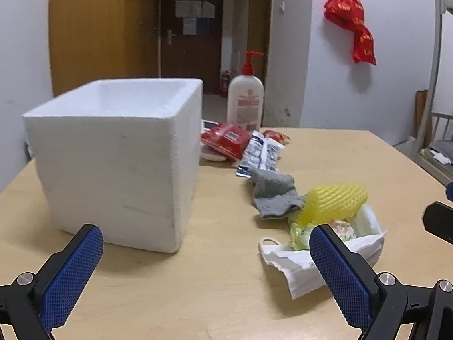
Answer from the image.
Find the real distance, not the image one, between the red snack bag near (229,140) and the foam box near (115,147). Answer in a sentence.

The red snack bag near (229,140) and the foam box near (115,147) sit about 263 millimetres from each other.

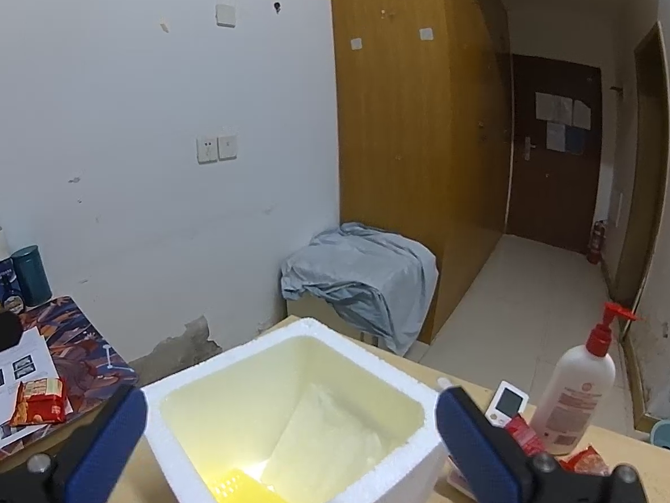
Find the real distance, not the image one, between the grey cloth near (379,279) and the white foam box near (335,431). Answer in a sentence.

The grey cloth near (379,279) and the white foam box near (335,431) sit about 1085 millimetres from each other.

